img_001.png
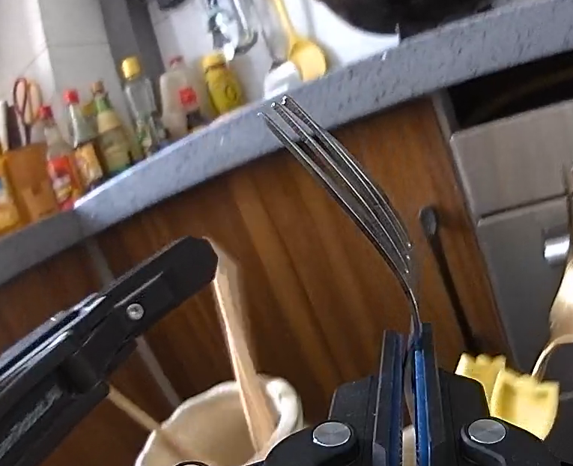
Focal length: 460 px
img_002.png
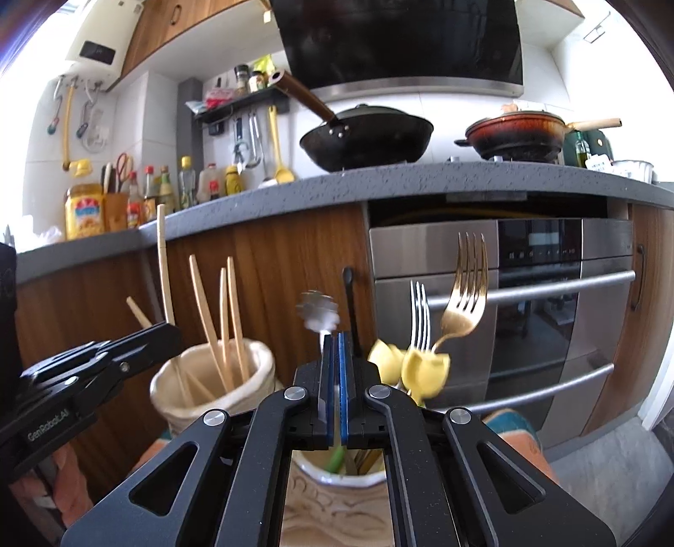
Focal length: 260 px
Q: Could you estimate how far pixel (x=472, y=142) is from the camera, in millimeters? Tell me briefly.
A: The picture puts pixel (x=472, y=142) at a depth of 590 mm.
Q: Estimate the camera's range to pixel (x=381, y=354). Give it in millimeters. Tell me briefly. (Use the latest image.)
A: The distance from the camera to pixel (x=381, y=354) is 151 mm.
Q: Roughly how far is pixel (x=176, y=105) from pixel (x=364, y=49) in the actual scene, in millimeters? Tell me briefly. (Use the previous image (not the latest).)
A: The straight-line distance between pixel (x=176, y=105) and pixel (x=364, y=49) is 407 mm.
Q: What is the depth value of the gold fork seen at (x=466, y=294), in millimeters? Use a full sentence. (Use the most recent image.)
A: The gold fork seen at (x=466, y=294) lies at roughly 136 mm from the camera.
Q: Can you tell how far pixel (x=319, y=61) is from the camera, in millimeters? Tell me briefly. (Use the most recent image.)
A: The distance from the camera to pixel (x=319, y=61) is 665 mm.
